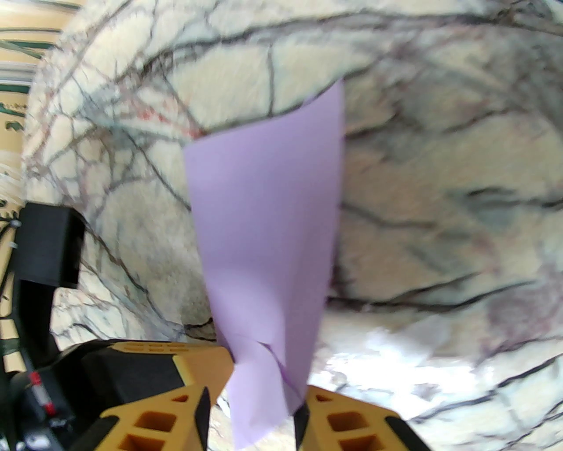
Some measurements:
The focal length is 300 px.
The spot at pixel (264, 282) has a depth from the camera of 5.5 in.
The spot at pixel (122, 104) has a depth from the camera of 7.6 in.
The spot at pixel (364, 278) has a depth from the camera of 4.4 in.
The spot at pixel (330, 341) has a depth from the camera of 4.8 in.
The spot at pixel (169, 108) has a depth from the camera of 6.5 in.
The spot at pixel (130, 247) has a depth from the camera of 7.8 in.
